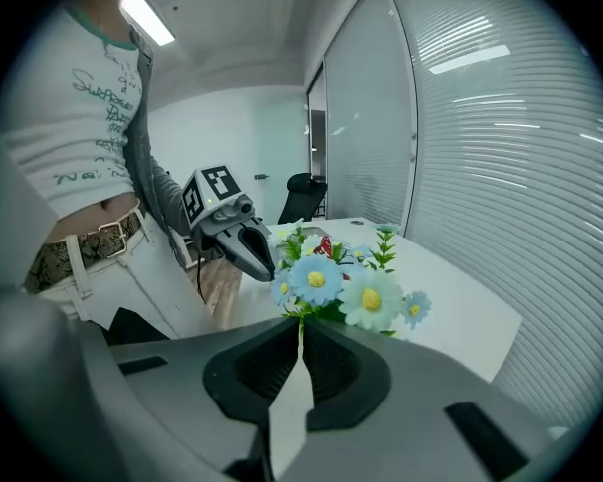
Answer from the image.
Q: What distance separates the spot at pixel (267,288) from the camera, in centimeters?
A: 33.2 centimeters
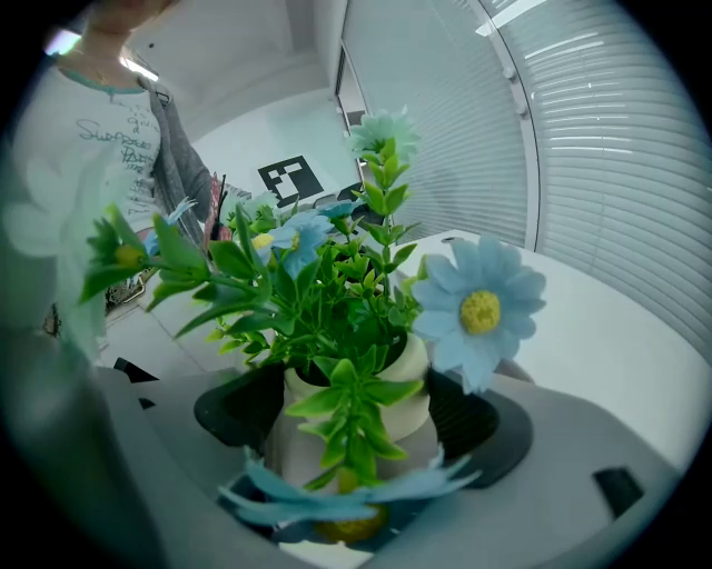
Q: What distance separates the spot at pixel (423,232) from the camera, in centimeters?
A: 93.5 centimeters
